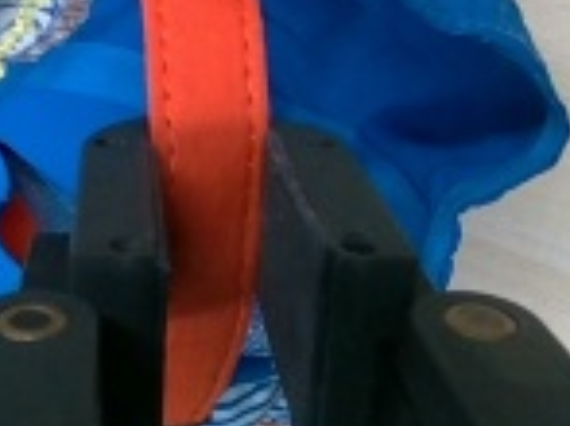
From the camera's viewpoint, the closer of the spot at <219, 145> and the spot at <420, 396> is the spot at <420, 396>.
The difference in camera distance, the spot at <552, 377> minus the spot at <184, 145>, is -3.6 cm.
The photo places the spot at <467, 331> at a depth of 7.5 cm.
